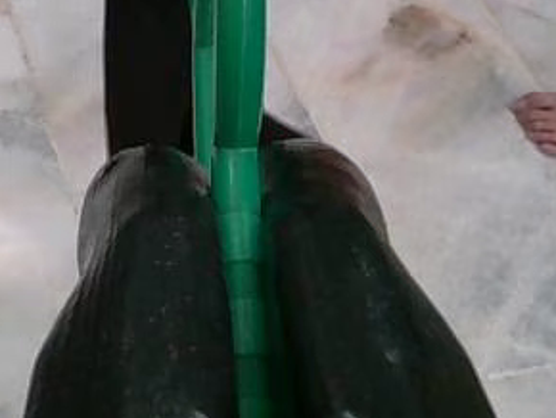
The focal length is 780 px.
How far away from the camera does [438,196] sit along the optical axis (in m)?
0.967

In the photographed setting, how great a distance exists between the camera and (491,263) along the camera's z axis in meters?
0.936

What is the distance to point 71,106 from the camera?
0.919m

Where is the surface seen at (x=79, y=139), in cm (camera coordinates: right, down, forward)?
(-23.7, -8.3, 90.4)

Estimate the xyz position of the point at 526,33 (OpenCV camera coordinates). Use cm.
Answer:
(34.3, -24.6, 110.8)

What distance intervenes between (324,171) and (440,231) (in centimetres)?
88.4

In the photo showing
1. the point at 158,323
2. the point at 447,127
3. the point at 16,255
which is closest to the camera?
the point at 158,323

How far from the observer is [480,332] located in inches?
35.23

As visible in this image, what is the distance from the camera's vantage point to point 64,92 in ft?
3.031

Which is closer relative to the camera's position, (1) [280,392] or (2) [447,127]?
(1) [280,392]

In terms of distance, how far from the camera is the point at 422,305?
0.069 m

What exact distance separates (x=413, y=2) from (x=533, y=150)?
0.863 feet

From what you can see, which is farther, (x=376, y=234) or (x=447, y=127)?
(x=447, y=127)

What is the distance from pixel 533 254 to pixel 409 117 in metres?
0.218

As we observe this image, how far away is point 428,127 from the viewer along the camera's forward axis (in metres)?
1.010

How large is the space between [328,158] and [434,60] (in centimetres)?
101.6

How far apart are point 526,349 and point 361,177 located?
0.860 meters

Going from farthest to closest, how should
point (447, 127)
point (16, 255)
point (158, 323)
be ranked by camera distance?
point (447, 127) > point (16, 255) > point (158, 323)

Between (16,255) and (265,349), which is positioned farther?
(16,255)

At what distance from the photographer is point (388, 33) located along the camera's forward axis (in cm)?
106.8

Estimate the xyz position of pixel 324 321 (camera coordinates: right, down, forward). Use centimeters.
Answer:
(0.4, 0.9, 6.5)

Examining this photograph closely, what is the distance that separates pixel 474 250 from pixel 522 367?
0.136 meters

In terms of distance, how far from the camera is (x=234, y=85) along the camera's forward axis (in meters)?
0.085
